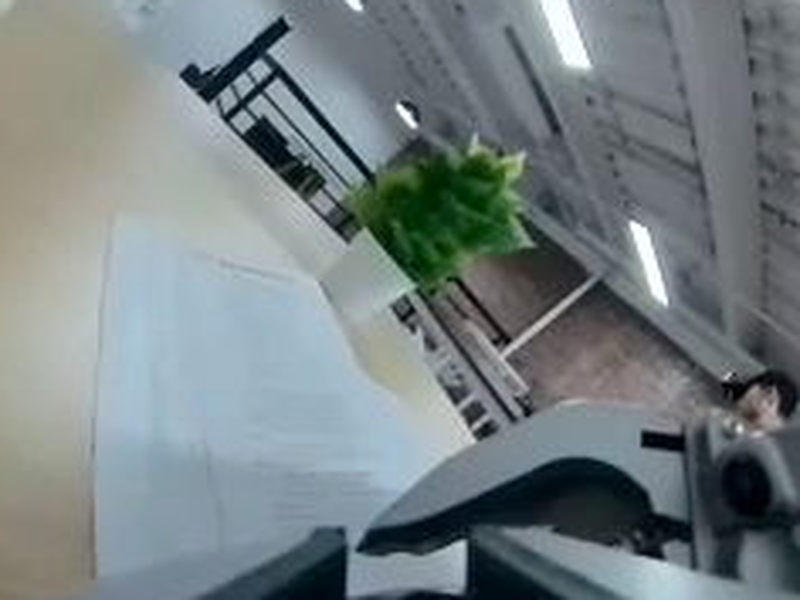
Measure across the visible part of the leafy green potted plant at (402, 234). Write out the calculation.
Real size ~ 24.3 cm
Edge pixels: (333, 267), (509, 186)
Size in the image = sqrt((509 - 333)**2 + (267 - 186)**2) = 194 px
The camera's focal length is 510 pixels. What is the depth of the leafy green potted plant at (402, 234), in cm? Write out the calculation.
Depth = focal length * real size / size in the image = 510 * 24.3 / 194 = 63.9 cm
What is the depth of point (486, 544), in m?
0.10
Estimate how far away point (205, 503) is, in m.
0.18
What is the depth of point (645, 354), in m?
4.21
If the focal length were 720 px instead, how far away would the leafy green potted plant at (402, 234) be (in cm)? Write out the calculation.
Depth = focal length * real size / size in the image = 720 * 24.3 / 194 = 90.2 cm
